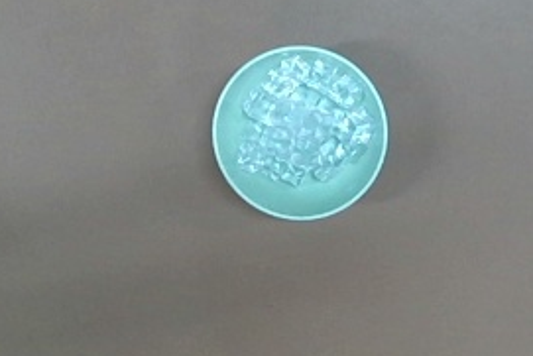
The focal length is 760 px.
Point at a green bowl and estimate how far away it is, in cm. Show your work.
Position in the image: (311, 201)
Edges: (213, 132), (386, 132)
Apparent size = 386 - 213 = 173 px
Physical size ≈ 13.6 cm
Distance = focal length × physical size / apparent size = 760 × 13.6 / 173 = 59.7 cm
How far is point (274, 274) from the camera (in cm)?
65.4
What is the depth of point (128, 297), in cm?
66.3
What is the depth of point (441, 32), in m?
0.62
